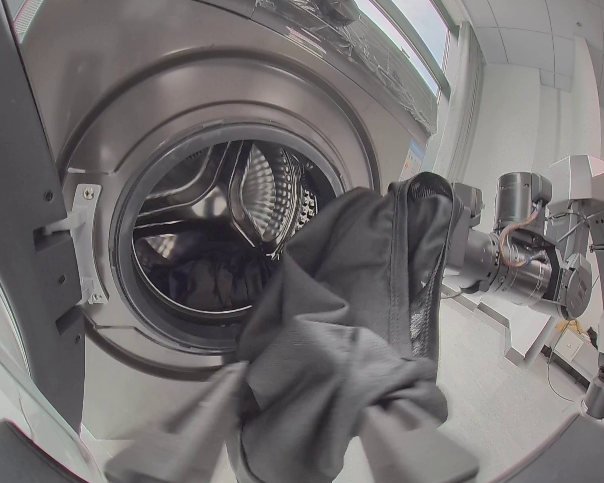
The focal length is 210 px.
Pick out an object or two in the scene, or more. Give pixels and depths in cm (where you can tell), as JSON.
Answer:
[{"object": "dark garment", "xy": [344, 316]}, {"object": "drum", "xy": [224, 228], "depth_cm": 49.7}]

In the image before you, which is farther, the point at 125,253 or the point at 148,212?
the point at 148,212

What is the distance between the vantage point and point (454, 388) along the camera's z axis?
0.69 metres

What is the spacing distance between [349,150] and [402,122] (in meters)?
0.12

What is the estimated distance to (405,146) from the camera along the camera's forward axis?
0.32m

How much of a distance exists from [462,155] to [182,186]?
2.40 meters

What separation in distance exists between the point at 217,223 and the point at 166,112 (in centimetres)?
35.5

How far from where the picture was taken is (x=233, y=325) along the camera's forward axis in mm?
333

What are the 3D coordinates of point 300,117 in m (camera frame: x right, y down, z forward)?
(0.000, -0.141, 0.218)

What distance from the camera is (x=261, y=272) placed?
42.8cm

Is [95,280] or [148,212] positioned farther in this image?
[148,212]

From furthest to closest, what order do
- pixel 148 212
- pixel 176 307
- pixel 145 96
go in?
pixel 148 212, pixel 176 307, pixel 145 96

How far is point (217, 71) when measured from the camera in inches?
5.95

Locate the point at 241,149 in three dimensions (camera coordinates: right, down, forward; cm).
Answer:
(-13.8, -21.8, 45.6)

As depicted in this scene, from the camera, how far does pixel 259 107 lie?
7.48 inches

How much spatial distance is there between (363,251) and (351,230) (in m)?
0.02

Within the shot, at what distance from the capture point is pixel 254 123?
19.0cm

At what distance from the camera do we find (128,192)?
0.15 meters
